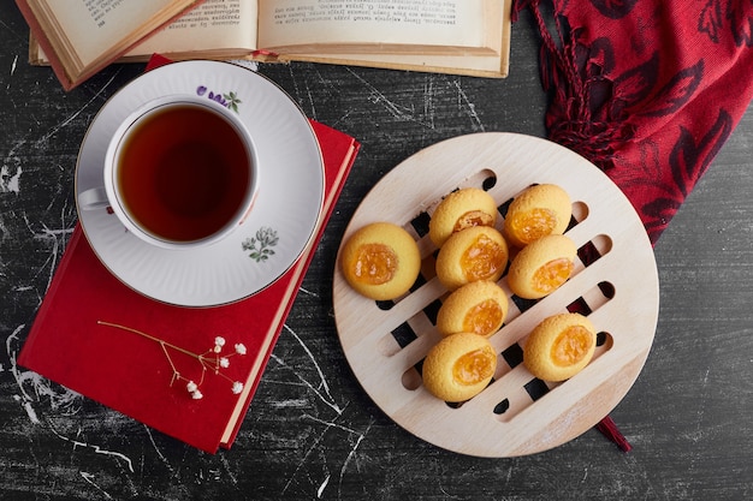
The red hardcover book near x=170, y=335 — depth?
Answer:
Its depth is about 70.0 cm.
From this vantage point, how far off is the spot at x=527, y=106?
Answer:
74.7 cm, roughly.
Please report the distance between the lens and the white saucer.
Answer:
Depth: 65.6 cm.
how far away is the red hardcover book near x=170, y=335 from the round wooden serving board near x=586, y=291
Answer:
~26.7 cm
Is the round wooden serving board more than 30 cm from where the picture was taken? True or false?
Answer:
true
